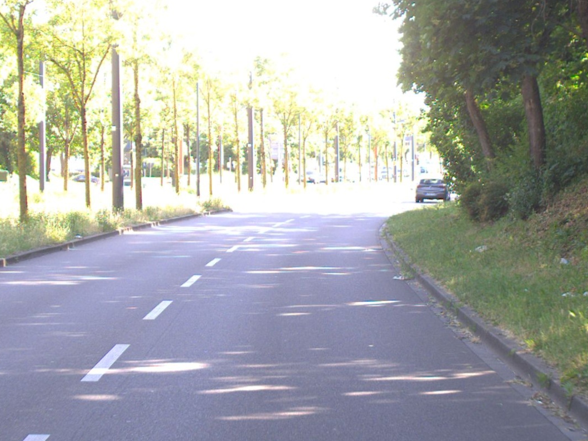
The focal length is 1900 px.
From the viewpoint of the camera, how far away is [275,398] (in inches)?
524

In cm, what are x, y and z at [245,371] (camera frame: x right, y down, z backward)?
(-39, 119, -1512)

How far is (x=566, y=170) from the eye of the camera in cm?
3416

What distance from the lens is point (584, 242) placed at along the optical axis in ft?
80.9

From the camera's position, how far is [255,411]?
1252 centimetres

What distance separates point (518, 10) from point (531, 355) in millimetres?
10831

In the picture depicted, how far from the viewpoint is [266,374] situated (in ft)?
48.6

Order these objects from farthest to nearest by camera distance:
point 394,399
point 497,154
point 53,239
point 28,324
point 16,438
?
point 497,154
point 53,239
point 28,324
point 394,399
point 16,438

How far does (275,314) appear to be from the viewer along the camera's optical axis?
2117 cm

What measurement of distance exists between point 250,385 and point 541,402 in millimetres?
2178

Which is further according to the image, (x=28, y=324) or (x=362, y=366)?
(x=28, y=324)

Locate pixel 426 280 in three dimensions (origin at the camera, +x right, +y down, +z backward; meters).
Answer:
(1.96, 0.88, -28.09)

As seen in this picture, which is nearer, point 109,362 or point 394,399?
point 394,399

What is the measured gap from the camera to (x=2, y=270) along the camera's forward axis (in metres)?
29.3

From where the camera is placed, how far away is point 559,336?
51.2ft

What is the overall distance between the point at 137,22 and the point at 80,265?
59.7 feet

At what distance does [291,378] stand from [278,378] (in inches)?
6.0

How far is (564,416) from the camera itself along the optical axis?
12.4 meters

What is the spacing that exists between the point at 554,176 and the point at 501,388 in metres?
21.3

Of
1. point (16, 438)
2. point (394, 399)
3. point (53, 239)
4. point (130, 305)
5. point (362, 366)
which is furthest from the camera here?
point (53, 239)

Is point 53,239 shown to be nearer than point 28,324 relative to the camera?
No

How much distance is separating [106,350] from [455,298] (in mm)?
7146

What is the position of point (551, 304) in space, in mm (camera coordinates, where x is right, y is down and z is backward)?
(2466, 800, -18314)
